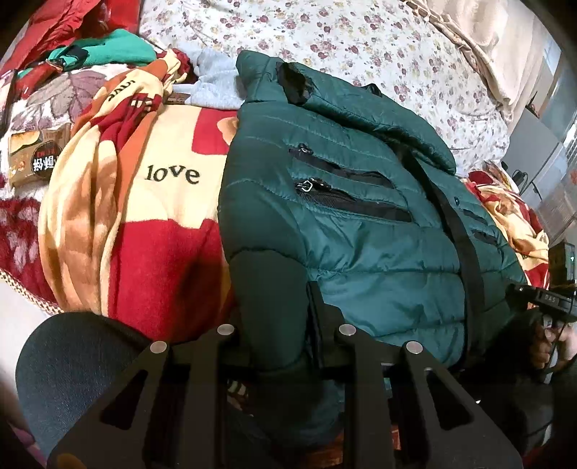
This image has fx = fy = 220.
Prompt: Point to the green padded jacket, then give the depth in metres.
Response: (360,230), 0.14 meters

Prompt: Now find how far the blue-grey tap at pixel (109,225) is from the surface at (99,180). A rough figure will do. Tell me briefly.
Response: I can't tell, because I don't see any blue-grey tap.

